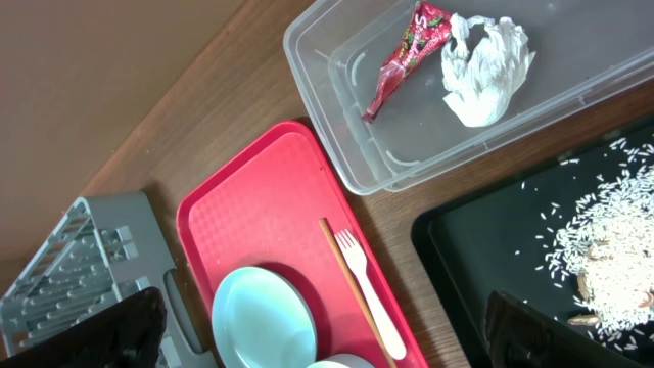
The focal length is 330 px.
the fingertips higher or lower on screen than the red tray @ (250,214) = lower
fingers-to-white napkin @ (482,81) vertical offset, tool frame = 3 centimeters up
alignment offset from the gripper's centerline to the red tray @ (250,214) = 11 centimeters to the left, 17 centimeters down
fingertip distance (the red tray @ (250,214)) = 41 centimeters
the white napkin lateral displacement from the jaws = 14 centimeters to the right
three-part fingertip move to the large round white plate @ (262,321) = 9 centimeters to the left, 31 centimeters down, 28 centimeters forward
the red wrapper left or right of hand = right
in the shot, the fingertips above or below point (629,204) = below
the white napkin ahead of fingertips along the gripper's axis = 24 centimeters
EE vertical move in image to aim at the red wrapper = up
